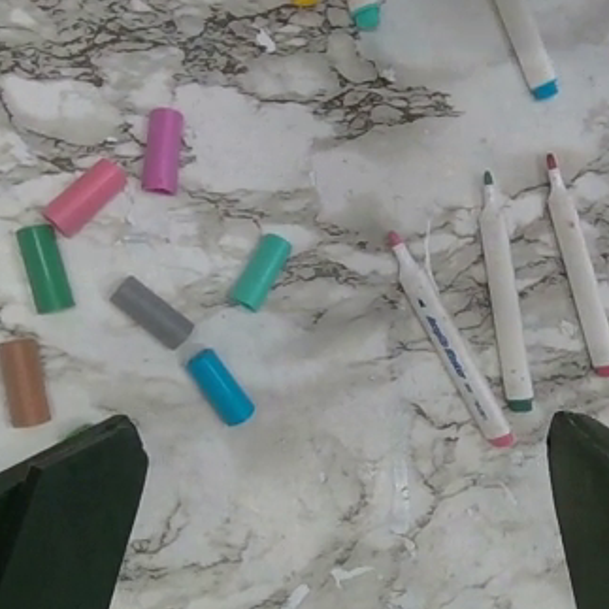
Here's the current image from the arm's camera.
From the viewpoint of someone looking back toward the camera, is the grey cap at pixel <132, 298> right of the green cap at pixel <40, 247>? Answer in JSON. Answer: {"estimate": "no"}
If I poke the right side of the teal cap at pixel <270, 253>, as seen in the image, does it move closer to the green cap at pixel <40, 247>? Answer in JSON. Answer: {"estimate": "yes"}
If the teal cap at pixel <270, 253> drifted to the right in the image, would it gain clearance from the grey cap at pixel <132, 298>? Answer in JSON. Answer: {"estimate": "yes"}
